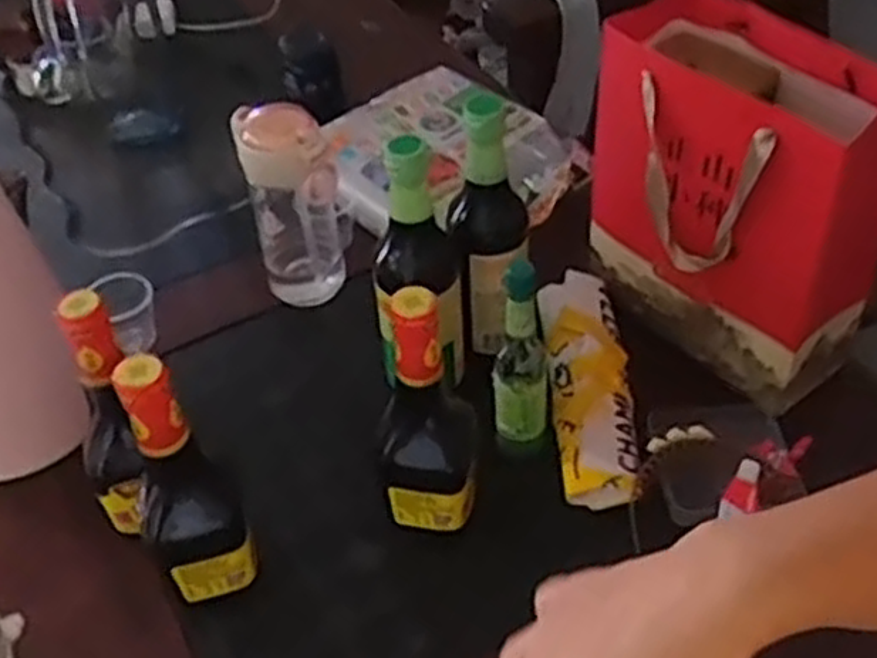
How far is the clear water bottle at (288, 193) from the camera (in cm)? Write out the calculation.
Edge pixels: (271, 103), (321, 305)
Real size ≈ 18.8 cm
Size in pixels = √((321 − 271)² + (305 − 103)²) = 208 px
Focal length ≈ 960 px
Depth = focal length × real size / size in pixels = 960 × 18.8 / 208 = 86.8 cm
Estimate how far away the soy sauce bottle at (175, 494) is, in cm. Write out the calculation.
Edge pixels: (141, 353), (217, 598)
Real size ≈ 16.8 cm
Size in pixels = √((217 − 141)² + (598 − 353)²) = 257 px
Depth = focal length × real size / size in pixels = 960 × 16.8 / 257 = 62.8 cm
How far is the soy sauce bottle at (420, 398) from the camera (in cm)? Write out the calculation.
Edge pixels: (428, 290), (426, 530)
Real size ≈ 16.5 cm
Size in pixels = √((428 − 426)² + (530 − 290)²) = 240 px
Depth = focal length × real size / size in pixels = 960 × 16.5 / 240 = 66.0 cm
